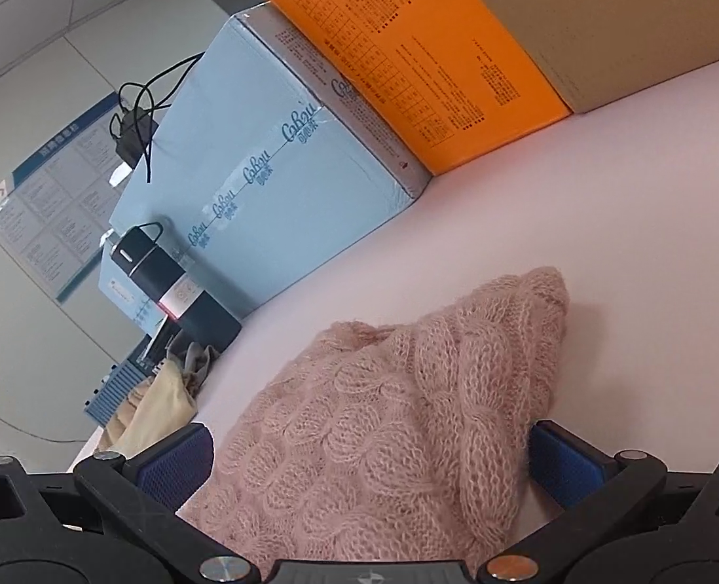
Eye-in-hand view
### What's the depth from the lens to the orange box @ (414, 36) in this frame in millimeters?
393

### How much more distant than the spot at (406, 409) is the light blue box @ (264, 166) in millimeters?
427

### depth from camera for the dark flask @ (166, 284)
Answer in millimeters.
667

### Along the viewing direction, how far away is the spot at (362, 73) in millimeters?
468

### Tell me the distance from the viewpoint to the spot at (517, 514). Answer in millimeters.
103

